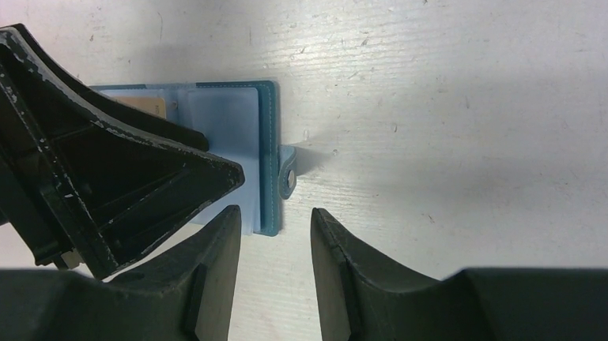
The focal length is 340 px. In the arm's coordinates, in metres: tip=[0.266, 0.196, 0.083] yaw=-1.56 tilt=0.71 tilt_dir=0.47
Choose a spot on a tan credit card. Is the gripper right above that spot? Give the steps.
Tan credit card: pixel (152, 103)
Where the gripper would land: (319, 171)
Offset right in the image ~ -0.126 m
Offset up in the image ~ 0.040 m
Image right, in the arm's axes = (cos(yaw), sin(yaw)) = (cos(-1.56), sin(-1.56)) = (0.011, -1.000)
Image up, in the arm's axes = (-sin(yaw), cos(yaw)) = (1.000, 0.011)
Move = offset right * image right + offset up * image up = -0.126 * (0.011, -1.000) + 0.040 * (1.000, 0.011) = (0.039, 0.126) m
New position = tip + move = (0.266, 0.196) + (0.039, 0.126) = (0.305, 0.322) m
Length of the move = sqrt(0.039**2 + 0.126**2) = 0.132 m
Lined up (within 0.02 m)? 0.132 >= 0.02, so no
